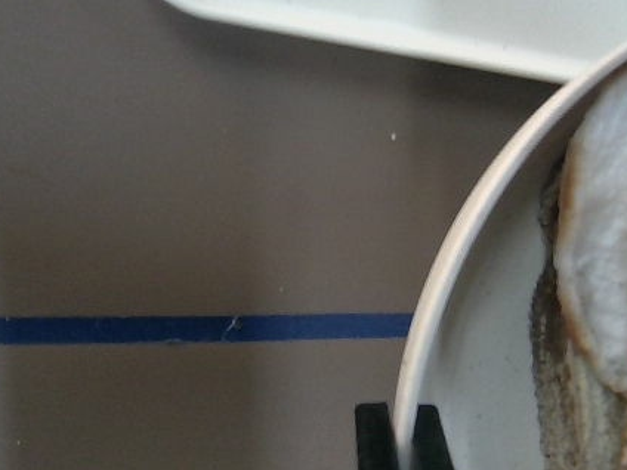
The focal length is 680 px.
Looking through the camera, the point at 275,367 is about 10.5 in away.
Looking through the camera, the point at 482,445 is about 7.5 in away.
Looking through the camera, the point at 232,254 is about 10.0 in away.
Looking through the camera, the point at 36,420 is about 10.2 in away.
Looking through the camera, the point at 261,229 is about 10.0 in away.
Looking through the camera, the point at 274,410 is about 10.7 in away.
Measured point to point, the point at 274,410 and the point at 589,89 are 6.7 in apart.
